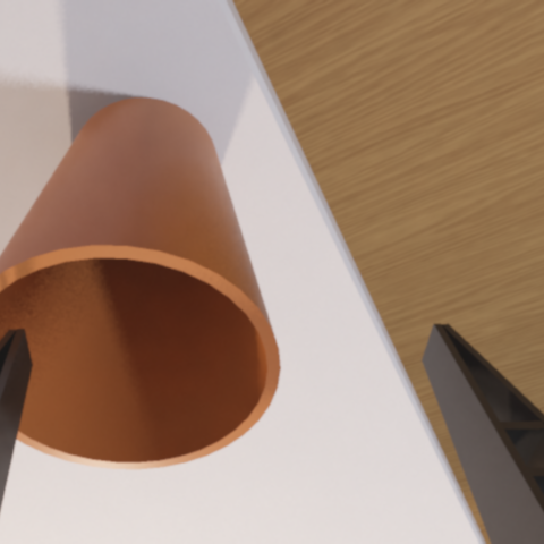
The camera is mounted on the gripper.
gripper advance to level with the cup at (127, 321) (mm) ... 49
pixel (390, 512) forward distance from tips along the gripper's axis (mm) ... 100
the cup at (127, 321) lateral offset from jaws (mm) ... left 28
